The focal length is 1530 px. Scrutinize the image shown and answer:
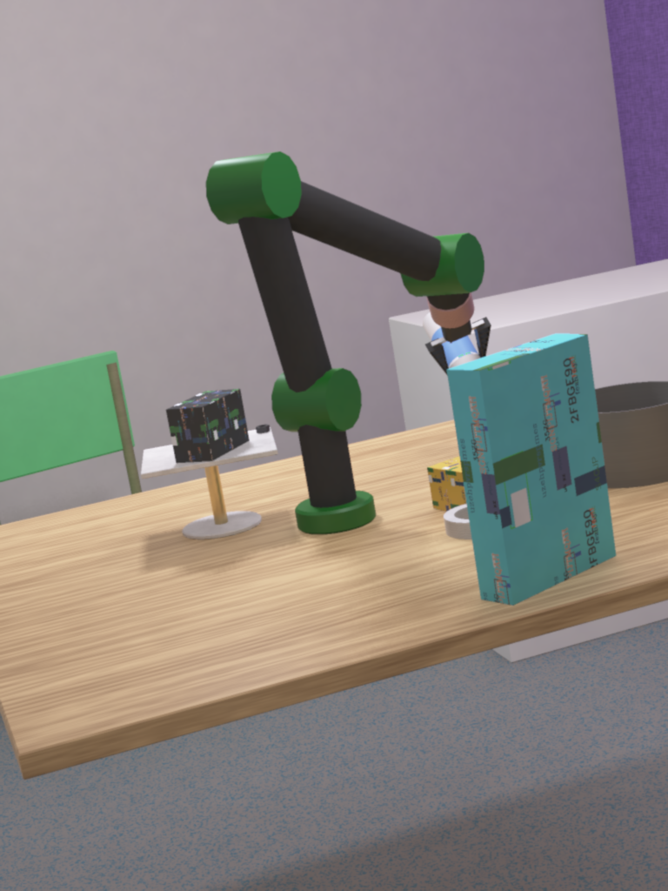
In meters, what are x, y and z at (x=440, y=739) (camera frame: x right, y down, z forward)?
(0.232, 0.638, 3.336)

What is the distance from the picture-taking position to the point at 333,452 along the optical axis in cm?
225.4

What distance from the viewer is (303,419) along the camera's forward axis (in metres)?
2.240

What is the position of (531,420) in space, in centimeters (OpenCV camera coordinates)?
(23.5, -2.9, 182.1)

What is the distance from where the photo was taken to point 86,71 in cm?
462.8

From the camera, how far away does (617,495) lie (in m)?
2.209

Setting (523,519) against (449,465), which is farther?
(449,465)

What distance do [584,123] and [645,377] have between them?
208.1cm

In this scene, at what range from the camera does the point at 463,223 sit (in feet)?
17.453

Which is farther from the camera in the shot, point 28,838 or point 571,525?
point 28,838

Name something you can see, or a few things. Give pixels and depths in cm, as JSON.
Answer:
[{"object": "box", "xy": [532, 465], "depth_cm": 182.7}]

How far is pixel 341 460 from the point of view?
89.07 inches

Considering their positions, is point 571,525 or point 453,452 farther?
point 453,452

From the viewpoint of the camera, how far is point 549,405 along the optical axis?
1840mm

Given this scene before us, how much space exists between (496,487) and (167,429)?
3.180 m

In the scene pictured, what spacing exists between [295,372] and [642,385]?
561 mm

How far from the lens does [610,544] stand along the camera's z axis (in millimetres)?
1929

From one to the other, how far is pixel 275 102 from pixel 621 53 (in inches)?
53.77
